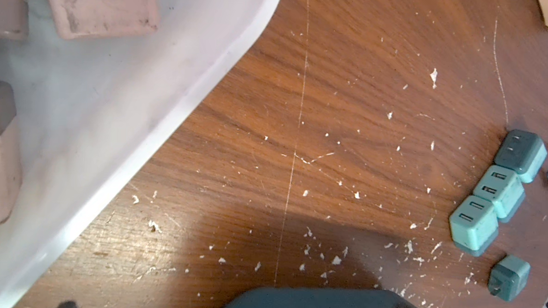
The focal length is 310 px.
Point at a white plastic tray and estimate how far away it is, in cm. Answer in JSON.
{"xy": [107, 95], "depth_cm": 14.7}
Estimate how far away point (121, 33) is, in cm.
12.6
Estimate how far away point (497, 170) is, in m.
0.333
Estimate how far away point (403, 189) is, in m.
0.285
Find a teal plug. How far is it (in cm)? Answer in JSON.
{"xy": [508, 278], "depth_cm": 40.9}
